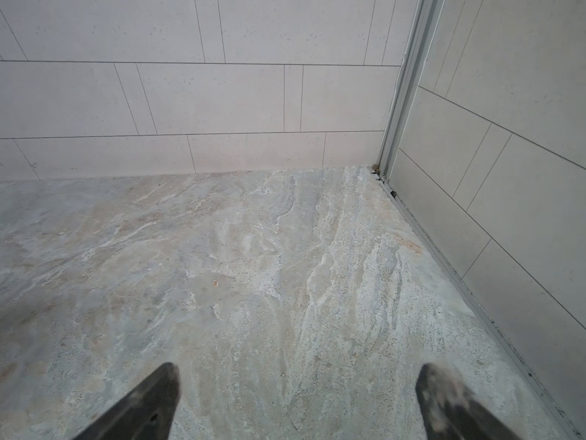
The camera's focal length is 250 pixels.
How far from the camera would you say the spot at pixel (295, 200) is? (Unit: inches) About 19.7in from the camera.
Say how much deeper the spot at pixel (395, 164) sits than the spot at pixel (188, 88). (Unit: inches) 4.2in behind.
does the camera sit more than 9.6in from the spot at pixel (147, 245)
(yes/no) yes
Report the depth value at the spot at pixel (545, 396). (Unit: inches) Roughly 10.2in from the viewpoint.
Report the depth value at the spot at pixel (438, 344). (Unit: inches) Around 11.3in.
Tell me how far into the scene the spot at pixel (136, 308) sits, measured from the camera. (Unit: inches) 12.2in.
